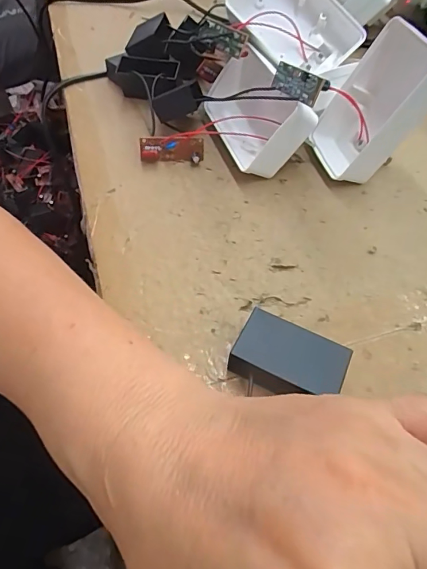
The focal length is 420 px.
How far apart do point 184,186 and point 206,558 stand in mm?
225

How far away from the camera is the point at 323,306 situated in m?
0.229

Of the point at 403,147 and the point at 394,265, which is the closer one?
the point at 394,265

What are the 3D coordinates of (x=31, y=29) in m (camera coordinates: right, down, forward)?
(-0.342, -0.480, 0.755)

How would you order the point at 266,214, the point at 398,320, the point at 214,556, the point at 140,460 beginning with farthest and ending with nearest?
the point at 266,214 > the point at 398,320 > the point at 140,460 > the point at 214,556

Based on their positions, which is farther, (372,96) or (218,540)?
(372,96)

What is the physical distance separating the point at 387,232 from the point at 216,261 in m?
0.108

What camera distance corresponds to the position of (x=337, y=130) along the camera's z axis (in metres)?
0.300

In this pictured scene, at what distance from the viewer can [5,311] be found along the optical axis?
168 mm

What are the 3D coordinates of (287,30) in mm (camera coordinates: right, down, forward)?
(53, -181, 291)

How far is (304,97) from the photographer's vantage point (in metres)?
0.238

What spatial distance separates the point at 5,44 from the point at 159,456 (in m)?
0.910

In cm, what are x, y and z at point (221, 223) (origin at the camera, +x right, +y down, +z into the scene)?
(0.5, -3.8, 26.3)

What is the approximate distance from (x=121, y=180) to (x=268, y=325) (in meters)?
0.151

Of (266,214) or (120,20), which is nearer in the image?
(266,214)

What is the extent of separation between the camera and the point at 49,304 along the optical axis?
169 mm

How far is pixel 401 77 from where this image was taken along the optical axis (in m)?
0.257

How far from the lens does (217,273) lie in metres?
0.238

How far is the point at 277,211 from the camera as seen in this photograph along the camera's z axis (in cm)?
27.1

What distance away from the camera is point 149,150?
29.0 cm

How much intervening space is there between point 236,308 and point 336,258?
0.070m

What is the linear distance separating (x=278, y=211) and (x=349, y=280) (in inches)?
2.56

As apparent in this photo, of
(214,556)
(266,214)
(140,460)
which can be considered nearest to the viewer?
(214,556)
